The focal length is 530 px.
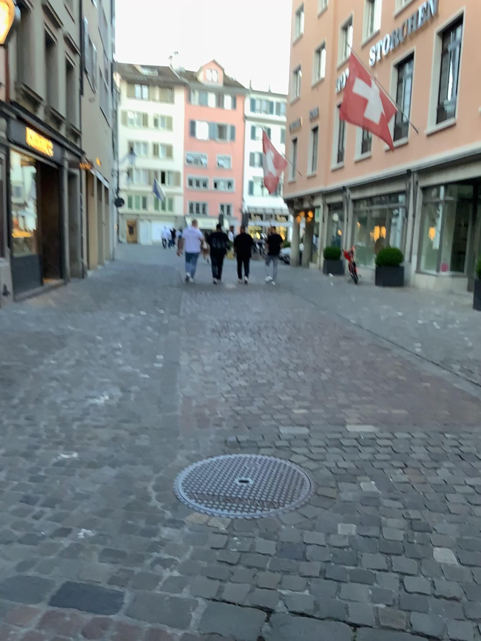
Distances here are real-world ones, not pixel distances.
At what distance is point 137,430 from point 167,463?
575mm

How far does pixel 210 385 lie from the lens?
14.2 ft

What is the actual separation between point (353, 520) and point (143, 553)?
932 millimetres

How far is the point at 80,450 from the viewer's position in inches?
124

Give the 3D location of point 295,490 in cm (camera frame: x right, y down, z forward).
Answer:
(28, 88, 264)

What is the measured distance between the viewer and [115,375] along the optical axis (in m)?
4.44

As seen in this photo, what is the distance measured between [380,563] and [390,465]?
0.98m

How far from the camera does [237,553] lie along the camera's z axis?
2143mm

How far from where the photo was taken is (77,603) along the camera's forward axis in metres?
1.81

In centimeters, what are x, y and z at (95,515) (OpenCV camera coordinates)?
(-65, 91, 240)

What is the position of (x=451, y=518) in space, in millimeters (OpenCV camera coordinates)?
(965, 936, 2439)

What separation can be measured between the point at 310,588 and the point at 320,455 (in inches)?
49.3

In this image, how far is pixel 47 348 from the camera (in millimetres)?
4820

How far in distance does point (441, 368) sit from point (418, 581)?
2.97m

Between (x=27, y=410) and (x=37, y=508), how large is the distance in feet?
4.32

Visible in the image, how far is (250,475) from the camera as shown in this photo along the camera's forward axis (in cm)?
281

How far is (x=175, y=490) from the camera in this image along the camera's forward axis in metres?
2.65

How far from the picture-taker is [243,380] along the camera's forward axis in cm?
443
